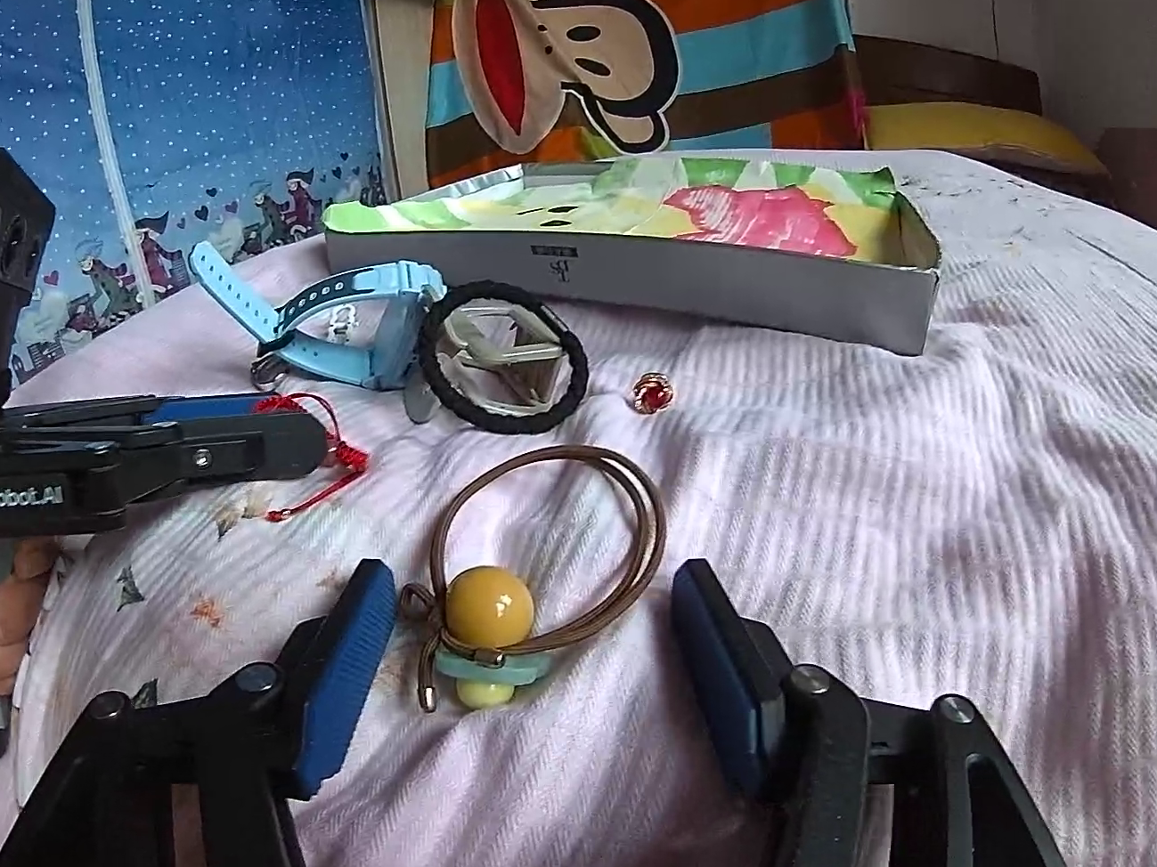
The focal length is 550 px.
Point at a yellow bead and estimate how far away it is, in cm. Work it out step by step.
Position in the image: (486, 603)
Endpoints: (445, 607), (533, 607)
Size in the image = 533 - 445 = 88 px
Actual size ~ 1.7 cm
Distance = focal length * actual size / size in the image = 550 * 1.7 / 88 = 10.6 cm
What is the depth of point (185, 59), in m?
0.697
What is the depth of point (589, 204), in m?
0.428
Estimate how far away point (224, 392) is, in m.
0.217
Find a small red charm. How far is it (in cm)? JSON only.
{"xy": [655, 390], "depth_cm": 18.3}
